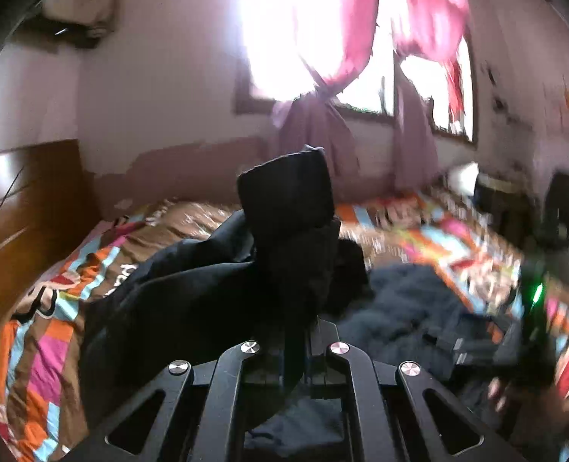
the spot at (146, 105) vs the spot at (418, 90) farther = The spot at (418, 90).
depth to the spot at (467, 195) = 1055 mm.
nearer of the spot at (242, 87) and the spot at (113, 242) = The spot at (113, 242).
